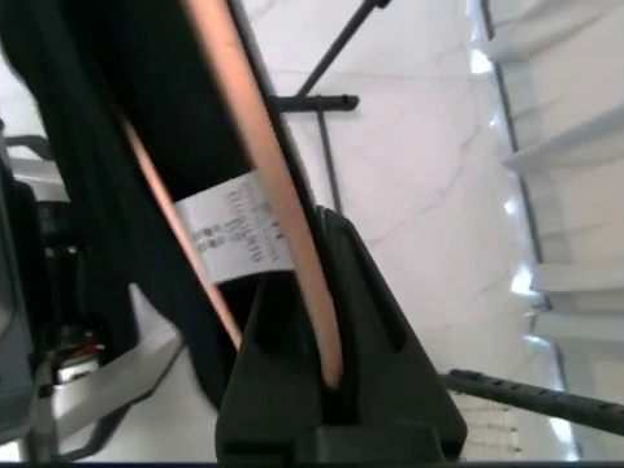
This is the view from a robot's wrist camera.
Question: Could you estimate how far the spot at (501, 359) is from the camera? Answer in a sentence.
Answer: From the lens, the spot at (501, 359) is about 1.36 m away.

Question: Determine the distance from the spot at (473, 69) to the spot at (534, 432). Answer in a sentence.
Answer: The estimated distance from the spot at (534, 432) to the spot at (473, 69) is 1.21 m.

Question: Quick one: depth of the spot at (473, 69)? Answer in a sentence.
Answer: The z-distance from the camera to the spot at (473, 69) is 1.51 m.

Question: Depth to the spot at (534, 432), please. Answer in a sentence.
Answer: Along the camera's viewing axis, the spot at (534, 432) is 1.37 m out.

